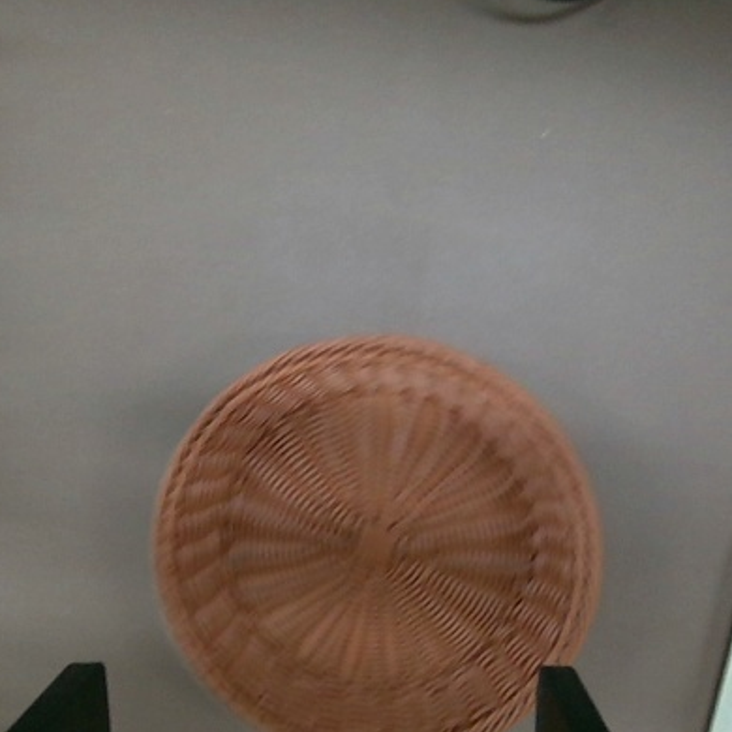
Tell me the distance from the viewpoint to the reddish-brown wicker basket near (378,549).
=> 20.3 in from the camera.
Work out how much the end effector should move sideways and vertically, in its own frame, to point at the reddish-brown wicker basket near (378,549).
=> It's 0.4 in right and 3.1 in down in the gripper's frame.
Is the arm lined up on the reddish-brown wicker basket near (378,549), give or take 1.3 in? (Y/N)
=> N
